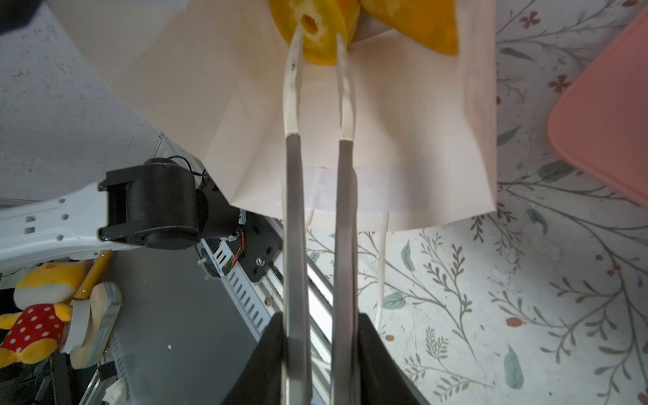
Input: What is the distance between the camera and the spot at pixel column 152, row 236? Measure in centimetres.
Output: Depth: 22.4 cm.
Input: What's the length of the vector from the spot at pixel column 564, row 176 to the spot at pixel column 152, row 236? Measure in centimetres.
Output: Roughly 36.6 cm in a straight line.
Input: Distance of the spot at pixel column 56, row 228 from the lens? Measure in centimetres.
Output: The spot at pixel column 56, row 228 sits about 21.0 cm away.
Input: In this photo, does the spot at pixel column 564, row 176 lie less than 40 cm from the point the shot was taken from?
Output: Yep.
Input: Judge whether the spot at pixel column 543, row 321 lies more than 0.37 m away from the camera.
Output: Nope.
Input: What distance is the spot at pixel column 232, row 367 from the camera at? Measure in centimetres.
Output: 32.2 cm from the camera.
